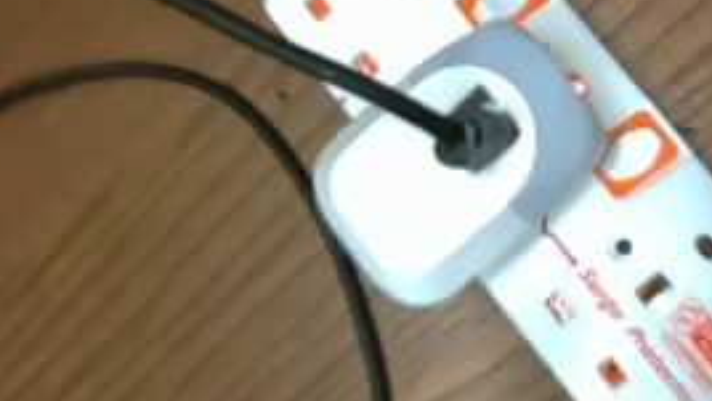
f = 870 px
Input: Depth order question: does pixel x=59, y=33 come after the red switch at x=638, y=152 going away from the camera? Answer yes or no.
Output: yes
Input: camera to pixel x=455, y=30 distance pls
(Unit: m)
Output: Somewhere near 0.237 metres.
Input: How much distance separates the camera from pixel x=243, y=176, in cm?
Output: I'd say 28.7 centimetres.
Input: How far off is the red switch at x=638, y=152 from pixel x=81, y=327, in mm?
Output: approx 199 millimetres
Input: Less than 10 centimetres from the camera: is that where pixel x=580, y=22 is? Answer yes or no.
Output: no
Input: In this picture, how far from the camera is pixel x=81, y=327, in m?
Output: Somewhere near 0.308 metres.
